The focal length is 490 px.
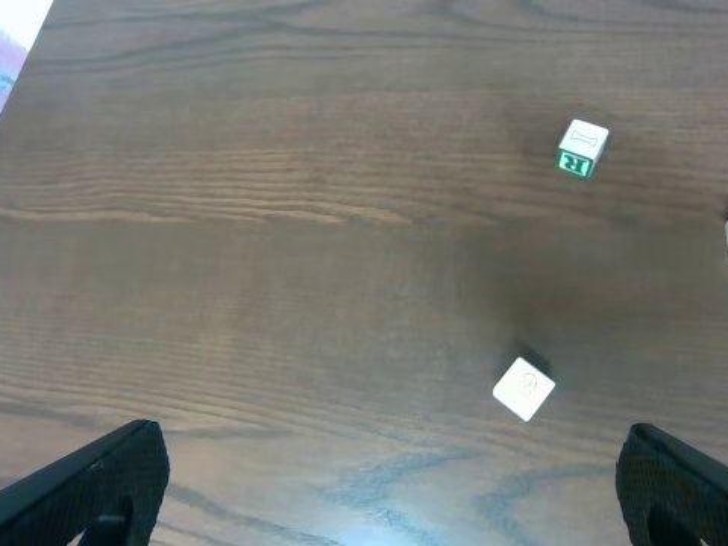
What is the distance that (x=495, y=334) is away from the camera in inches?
14.66

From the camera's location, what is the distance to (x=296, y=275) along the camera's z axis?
1.415ft

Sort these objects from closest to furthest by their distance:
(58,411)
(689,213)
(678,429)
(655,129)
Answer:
(678,429) < (689,213) < (655,129) < (58,411)

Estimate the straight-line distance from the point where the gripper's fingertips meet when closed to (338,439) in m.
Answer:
0.293

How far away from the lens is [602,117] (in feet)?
1.366

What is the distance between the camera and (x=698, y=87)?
40.5cm

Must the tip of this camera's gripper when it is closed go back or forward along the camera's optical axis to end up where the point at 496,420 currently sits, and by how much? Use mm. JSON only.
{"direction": "forward", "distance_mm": 255}

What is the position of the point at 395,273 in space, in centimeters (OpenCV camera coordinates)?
(2.6, 0.1, 41.0)

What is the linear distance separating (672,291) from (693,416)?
89 millimetres

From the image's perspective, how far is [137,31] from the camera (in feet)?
1.988

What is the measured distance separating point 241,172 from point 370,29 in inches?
8.04

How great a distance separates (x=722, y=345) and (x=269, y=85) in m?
0.469

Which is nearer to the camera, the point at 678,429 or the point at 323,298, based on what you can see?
the point at 678,429

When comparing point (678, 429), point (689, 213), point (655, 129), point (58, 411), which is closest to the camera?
point (678, 429)

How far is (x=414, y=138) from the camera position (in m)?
0.453

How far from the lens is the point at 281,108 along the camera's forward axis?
1.656ft

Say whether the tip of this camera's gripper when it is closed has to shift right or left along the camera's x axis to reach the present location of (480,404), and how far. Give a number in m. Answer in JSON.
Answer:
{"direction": "right", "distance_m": 0.081}

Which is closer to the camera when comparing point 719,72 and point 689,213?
point 689,213

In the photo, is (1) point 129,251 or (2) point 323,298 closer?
(2) point 323,298

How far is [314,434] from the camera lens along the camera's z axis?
1.241 feet

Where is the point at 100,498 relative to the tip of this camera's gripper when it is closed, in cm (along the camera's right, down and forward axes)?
(-4.4, 0.1, -1.8)

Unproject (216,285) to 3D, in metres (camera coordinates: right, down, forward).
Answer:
(-0.131, 0.011, 0.447)

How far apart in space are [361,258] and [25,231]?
1.207 feet

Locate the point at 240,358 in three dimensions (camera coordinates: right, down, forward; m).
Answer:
(-0.102, 0.071, 0.416)

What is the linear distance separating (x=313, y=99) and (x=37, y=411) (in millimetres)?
384

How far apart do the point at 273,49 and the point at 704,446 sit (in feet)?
1.748

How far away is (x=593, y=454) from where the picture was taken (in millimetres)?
327
